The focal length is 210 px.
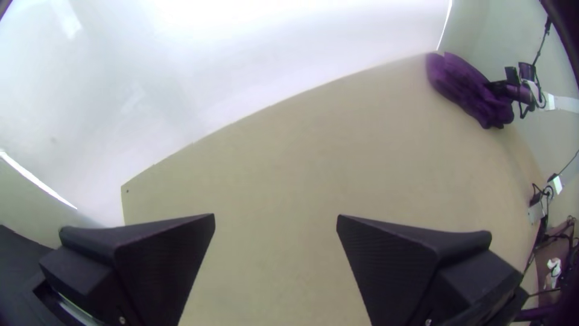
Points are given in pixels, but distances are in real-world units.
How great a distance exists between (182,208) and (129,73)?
12.86 inches

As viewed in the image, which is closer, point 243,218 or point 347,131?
point 243,218

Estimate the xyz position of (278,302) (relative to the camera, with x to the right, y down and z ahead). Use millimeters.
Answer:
(6, 207, 271)

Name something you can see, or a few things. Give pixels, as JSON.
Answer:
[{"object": "shirt", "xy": [461, 84]}]

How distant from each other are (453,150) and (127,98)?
0.779m

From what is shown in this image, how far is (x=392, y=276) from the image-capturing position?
58mm

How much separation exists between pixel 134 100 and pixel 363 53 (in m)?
0.729

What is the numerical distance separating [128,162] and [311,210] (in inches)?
21.52

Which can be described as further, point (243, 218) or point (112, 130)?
point (112, 130)

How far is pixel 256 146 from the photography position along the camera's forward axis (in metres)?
0.413

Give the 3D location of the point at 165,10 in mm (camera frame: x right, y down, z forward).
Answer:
(-223, -319, 290)

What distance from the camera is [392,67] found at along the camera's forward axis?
50.4 cm

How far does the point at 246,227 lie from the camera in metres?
0.335

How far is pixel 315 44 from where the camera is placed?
20.40 inches

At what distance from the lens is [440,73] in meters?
0.429

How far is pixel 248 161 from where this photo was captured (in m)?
0.398

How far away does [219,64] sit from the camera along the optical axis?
1.491ft

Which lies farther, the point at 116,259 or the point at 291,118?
the point at 291,118
